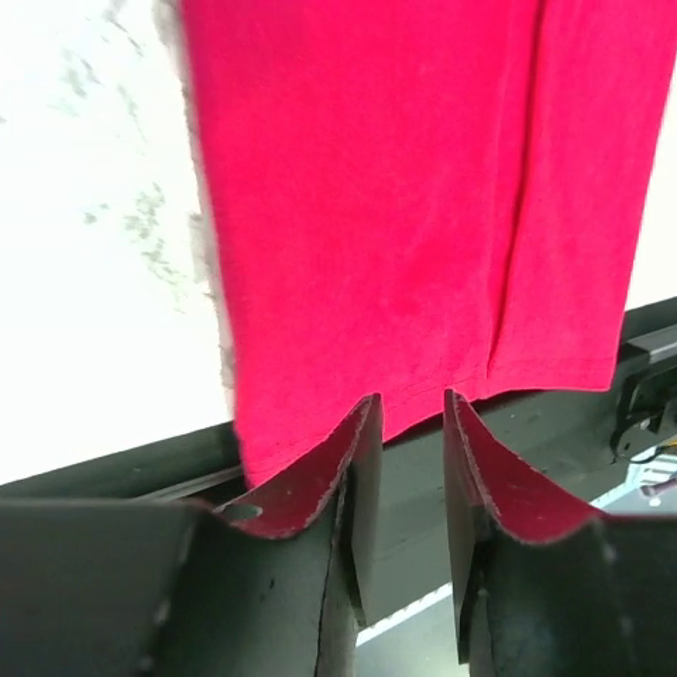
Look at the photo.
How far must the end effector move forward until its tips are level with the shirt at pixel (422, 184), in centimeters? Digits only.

9.7

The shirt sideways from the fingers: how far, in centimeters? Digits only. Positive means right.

+0.4

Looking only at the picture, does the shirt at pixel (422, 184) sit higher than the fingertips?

yes

